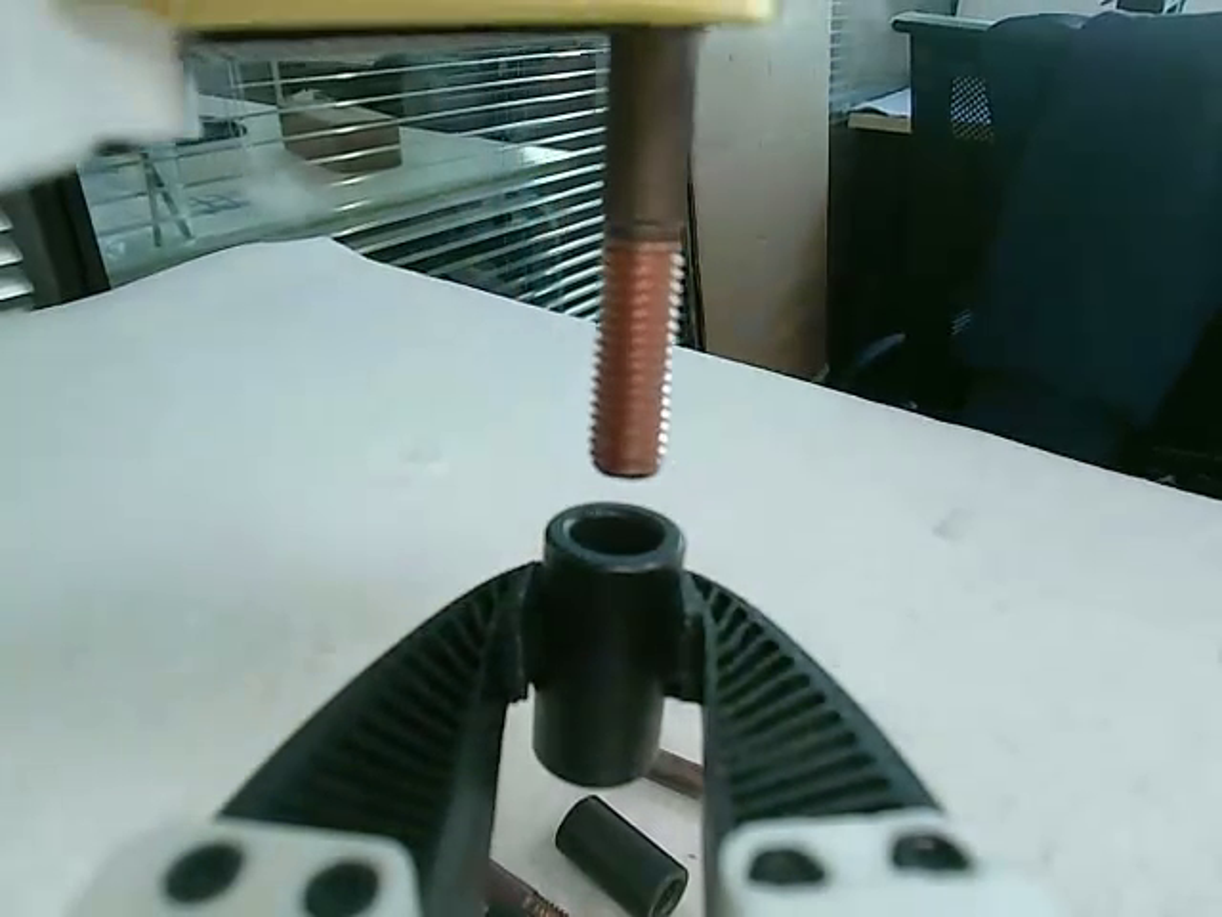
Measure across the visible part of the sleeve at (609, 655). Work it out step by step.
True span ≈ 4.3 cm
Edges: (598, 788), (622, 505)
Span in pixels = sqrt((622 - 598)^2 + (788 - 505)^2) = 284 px
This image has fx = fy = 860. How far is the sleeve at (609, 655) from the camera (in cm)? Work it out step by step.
Depth = focal length * true span / span in pixels = 860 * 4.3 / 284 = 13.0 cm
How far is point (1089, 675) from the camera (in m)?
0.345
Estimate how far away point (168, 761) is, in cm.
29.6
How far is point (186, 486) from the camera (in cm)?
44.9
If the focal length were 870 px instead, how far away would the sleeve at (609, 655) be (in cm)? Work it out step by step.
Depth = focal length * true span / span in pixels = 870 * 4.3 / 284 = 13.2 cm
